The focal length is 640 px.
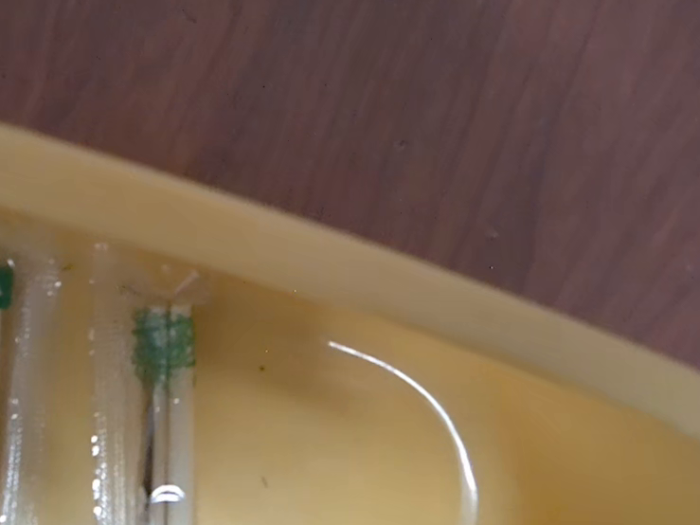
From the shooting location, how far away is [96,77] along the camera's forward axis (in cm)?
10.6

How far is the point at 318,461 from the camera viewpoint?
0.13 m

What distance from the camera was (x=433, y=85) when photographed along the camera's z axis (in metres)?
0.13

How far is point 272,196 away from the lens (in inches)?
4.73

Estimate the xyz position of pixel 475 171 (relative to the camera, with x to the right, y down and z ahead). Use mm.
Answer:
(24, -17, 133)

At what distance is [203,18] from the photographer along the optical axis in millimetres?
111

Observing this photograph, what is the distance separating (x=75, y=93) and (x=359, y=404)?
78 millimetres

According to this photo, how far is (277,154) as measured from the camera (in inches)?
4.69

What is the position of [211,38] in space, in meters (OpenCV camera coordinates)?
(-0.026, -0.038, 0.112)

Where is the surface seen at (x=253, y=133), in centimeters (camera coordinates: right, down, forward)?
(-1.9, -2.3, 11.7)

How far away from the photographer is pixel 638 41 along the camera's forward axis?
0.459ft

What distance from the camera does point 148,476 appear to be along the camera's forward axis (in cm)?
11.9

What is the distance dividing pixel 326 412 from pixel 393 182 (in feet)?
0.15

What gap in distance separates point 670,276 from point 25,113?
0.14 metres

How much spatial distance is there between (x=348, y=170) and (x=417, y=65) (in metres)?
0.02

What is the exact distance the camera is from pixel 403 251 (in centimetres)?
13.0

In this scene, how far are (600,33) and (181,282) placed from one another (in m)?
0.10
